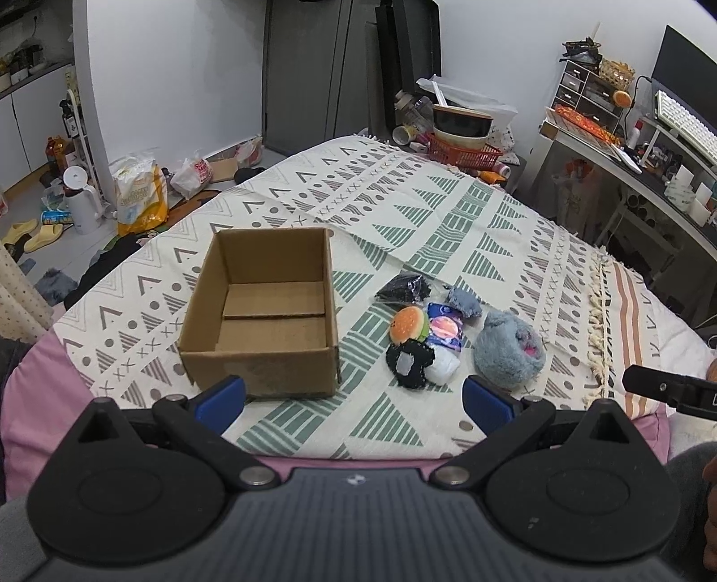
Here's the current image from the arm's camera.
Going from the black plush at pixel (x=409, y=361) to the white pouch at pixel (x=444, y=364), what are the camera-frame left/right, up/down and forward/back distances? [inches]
1.7 inches right, then 0.3 inches down, then 0.4 inches forward.

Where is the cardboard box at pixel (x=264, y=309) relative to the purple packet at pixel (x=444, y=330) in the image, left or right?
Left.

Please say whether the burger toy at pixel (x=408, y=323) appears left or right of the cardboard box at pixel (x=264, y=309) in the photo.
Right.

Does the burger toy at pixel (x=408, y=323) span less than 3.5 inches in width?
Yes.

